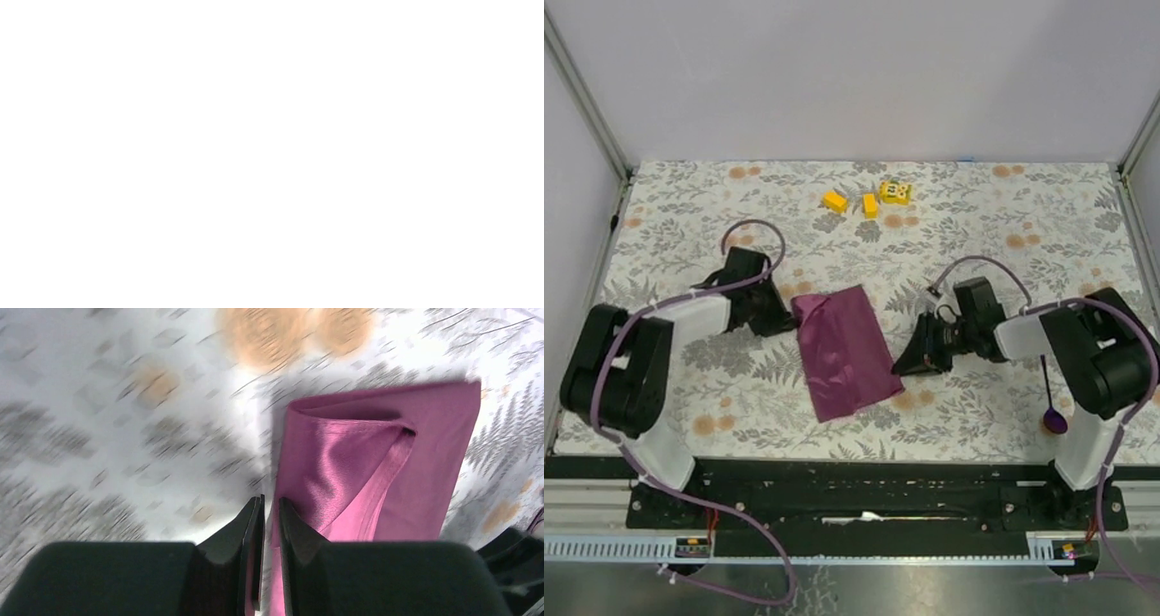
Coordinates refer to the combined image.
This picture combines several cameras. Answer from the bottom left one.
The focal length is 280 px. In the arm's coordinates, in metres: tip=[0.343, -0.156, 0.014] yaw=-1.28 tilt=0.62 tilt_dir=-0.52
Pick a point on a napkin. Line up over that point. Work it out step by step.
Napkin: at (398, 456)
Where the gripper would land: (265, 496)
Gap right in the image ≈ 0.089 m
Gap up in the image ≈ 0.010 m
Image right, in the arm's axes = (cos(yaw), sin(yaw)) = (cos(-1.28), sin(-1.28)) = (0.287, -0.958)
Image up, in the arm's axes = (-sin(yaw), cos(yaw)) = (0.958, 0.287)
Move = gap right * image right + gap up * image up = 0.089 * (0.287, -0.958) + 0.010 * (0.958, 0.287) = (0.035, -0.082) m
New position = tip + move = (0.343, -0.156) + (0.035, -0.082) = (0.378, -0.238) m
Length of the move = sqrt(0.035^2 + (-0.082)^2) = 0.089 m
Lined up already (within 0.02 m)? 0.089 >= 0.02, so no
